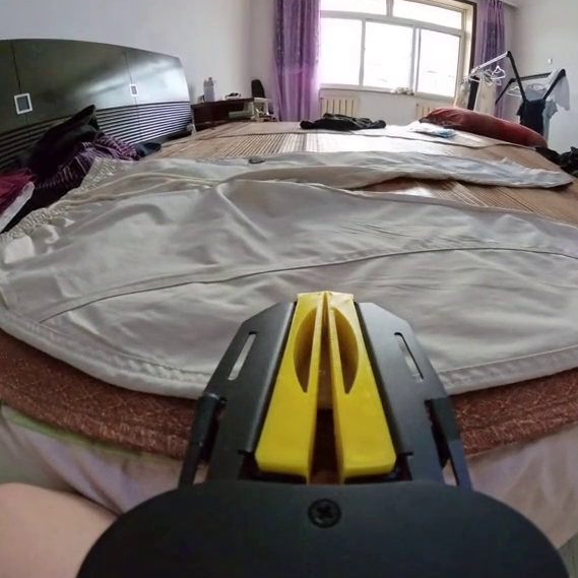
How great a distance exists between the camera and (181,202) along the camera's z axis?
0.534m

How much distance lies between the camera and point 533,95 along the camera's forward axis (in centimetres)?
234.0

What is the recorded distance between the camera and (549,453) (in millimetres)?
144

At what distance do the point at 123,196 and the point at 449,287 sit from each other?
665 mm

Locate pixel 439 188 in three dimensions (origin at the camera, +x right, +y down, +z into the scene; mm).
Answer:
(410, -284, 698)

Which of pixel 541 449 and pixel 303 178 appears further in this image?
pixel 303 178

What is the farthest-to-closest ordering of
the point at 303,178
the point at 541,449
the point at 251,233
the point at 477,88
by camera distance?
the point at 477,88
the point at 303,178
the point at 251,233
the point at 541,449

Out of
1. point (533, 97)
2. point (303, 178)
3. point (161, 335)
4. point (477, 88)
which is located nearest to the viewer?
point (161, 335)

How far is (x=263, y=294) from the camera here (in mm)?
317

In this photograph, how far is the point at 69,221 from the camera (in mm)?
504

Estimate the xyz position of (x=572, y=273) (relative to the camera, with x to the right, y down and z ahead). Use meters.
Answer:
(0.431, -0.027, 0.301)

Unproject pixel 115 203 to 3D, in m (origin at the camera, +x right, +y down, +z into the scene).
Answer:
(-0.368, -0.178, 0.534)

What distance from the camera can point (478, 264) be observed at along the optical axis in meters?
0.336

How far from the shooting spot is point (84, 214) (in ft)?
1.739

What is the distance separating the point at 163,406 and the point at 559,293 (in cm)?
46.7

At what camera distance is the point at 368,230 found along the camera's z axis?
1.476 ft

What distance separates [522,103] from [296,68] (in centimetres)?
397.3

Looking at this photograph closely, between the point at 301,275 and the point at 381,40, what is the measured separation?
6334 millimetres

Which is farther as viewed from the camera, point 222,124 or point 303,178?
point 222,124

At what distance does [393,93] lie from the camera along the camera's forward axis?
464.3cm

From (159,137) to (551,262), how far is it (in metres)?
2.735

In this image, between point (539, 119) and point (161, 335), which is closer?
point (161, 335)

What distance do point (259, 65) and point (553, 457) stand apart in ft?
20.821
